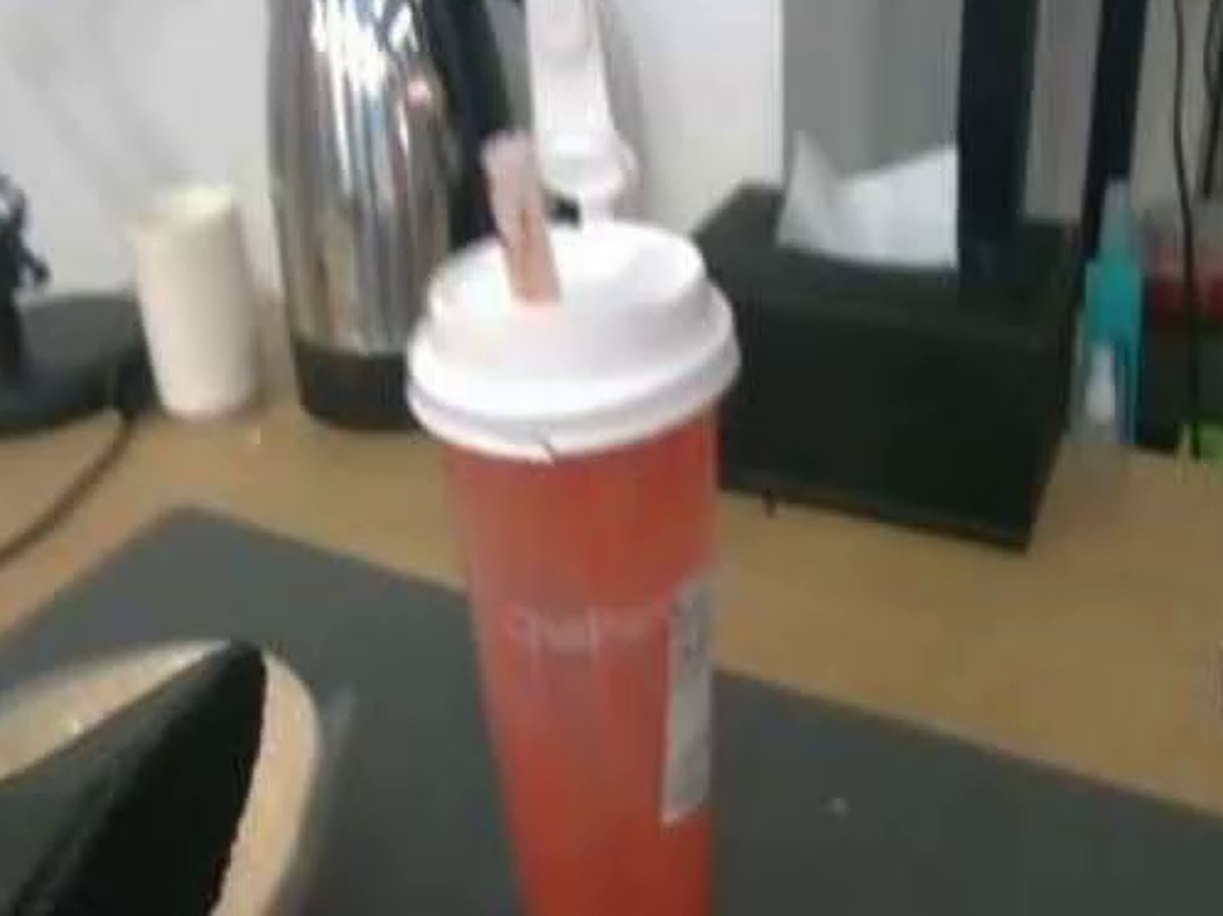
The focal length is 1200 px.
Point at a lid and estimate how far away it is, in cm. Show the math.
Position in the image: (607, 367)
Edges: (409, 366), (729, 317)
Apparent span = sqrt((729 - 409)**2 + (366 - 317)**2) = 324 px
Physical span ~ 8.6 cm
Depth = focal length * physical span / apparent span = 1200 * 8.6 / 324 = 31.9 cm
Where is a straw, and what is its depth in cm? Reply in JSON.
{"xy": [516, 195], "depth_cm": 28.1}
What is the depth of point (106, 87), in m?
0.96
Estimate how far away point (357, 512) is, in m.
0.67
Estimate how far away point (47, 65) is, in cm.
97.9
